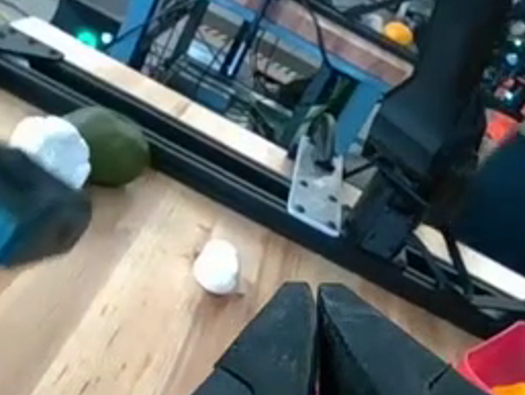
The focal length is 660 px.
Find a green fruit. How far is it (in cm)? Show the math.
Position in the image: (113, 134)
Edge pixels: (97, 107), (127, 183)
Apparent size = √((127 - 97)² + (183 - 107)²) = 82 px
True size ≈ 5.9 cm
Depth = focal length × true size / apparent size = 660 × 5.9 / 82 = 47.5 cm
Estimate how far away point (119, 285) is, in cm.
41.3
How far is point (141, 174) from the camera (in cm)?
53.9
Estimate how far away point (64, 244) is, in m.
0.195
